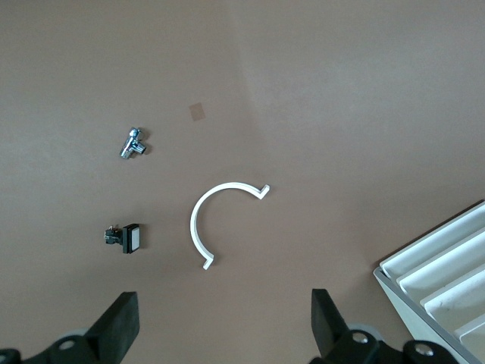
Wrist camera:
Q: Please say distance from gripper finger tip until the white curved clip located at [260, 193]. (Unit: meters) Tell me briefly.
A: The distance from the fingertips to the white curved clip located at [260, 193] is 0.385 m.
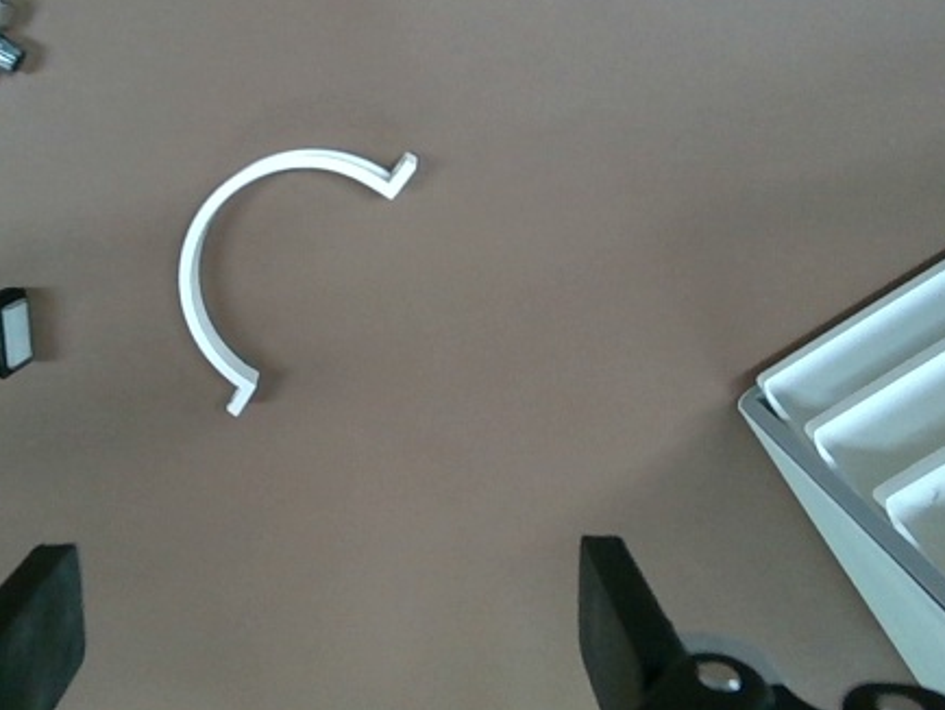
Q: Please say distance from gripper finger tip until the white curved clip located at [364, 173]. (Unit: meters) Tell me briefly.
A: The distance from the fingertips to the white curved clip located at [364, 173] is 0.357 m.
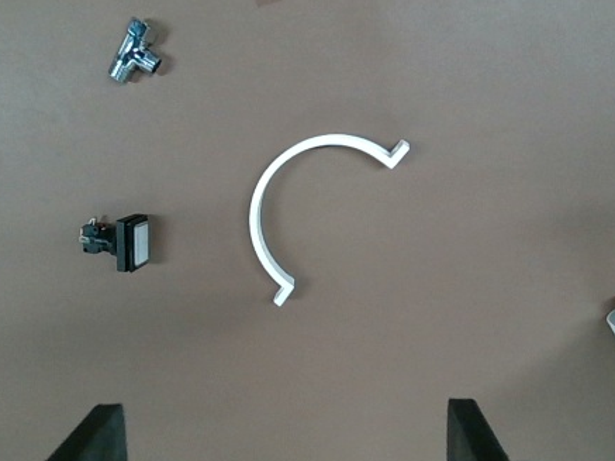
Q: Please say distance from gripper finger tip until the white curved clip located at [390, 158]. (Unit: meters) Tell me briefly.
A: The distance from the fingertips to the white curved clip located at [390, 158] is 0.361 m.
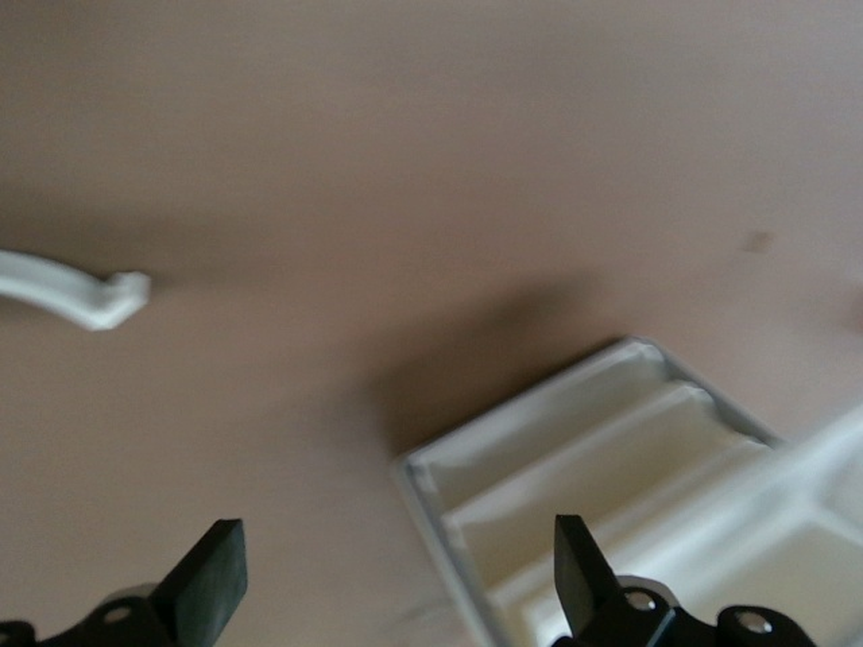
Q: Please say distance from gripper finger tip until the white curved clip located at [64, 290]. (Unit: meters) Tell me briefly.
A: The distance from the fingertips to the white curved clip located at [64, 290] is 0.210 m.
